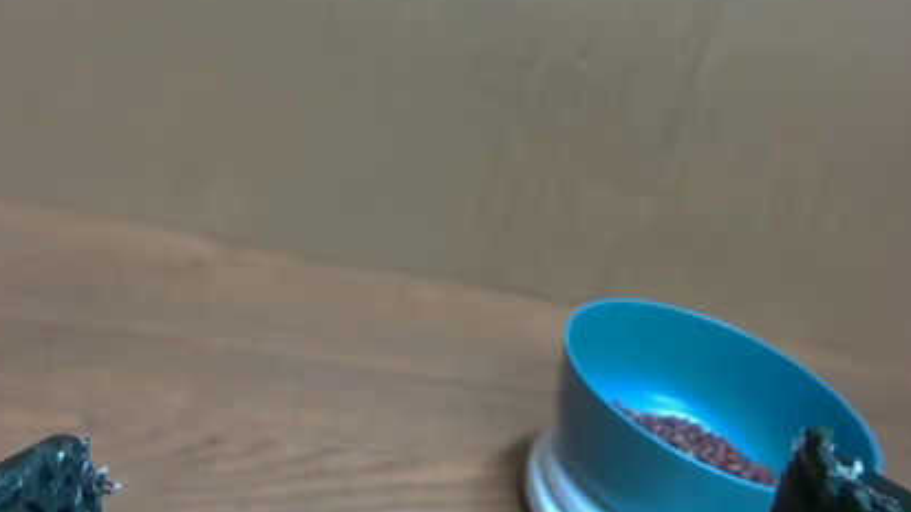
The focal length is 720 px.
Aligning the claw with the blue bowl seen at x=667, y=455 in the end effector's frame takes 0.097m right and 0.158m down.
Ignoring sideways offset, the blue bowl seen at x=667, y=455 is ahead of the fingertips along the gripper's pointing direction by 0.169m.
